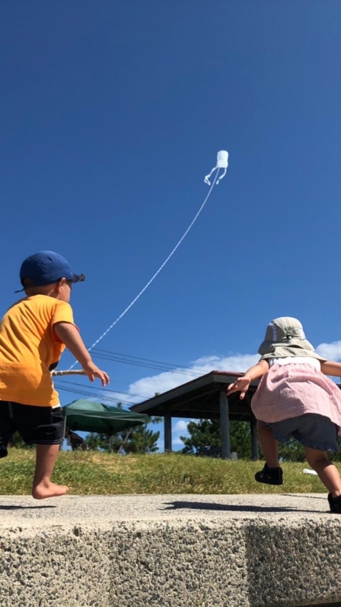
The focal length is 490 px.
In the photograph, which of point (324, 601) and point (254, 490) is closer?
point (324, 601)

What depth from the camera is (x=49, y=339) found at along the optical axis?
2.63 metres

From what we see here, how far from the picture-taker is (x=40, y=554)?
1.21 m

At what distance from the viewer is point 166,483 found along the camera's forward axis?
475 centimetres

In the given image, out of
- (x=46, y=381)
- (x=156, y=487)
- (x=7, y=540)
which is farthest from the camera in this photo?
(x=156, y=487)

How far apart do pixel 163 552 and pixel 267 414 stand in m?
1.46

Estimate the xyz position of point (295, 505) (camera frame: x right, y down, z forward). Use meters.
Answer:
(0.70, 1.13, 2.77)

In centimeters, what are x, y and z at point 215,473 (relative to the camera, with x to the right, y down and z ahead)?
(49, 185, 536)

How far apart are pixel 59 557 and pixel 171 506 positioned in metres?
1.43

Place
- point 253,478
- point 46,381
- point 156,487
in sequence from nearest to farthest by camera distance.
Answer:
1. point 46,381
2. point 156,487
3. point 253,478

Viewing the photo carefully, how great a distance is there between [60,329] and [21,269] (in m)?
0.61

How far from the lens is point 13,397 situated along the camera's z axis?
2.36m

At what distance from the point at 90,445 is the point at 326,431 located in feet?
95.6

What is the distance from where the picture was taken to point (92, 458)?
26.5ft

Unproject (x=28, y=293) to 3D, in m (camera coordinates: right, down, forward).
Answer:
(-0.84, -0.06, 2.92)

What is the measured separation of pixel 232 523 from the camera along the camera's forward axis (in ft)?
5.06

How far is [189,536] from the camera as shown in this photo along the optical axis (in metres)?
1.44

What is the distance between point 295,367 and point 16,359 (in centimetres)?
156

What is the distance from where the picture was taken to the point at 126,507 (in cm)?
242

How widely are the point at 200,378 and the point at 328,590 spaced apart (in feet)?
43.3

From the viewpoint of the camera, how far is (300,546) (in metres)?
1.60

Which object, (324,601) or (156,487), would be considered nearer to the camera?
(324,601)

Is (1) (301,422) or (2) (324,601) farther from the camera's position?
(1) (301,422)
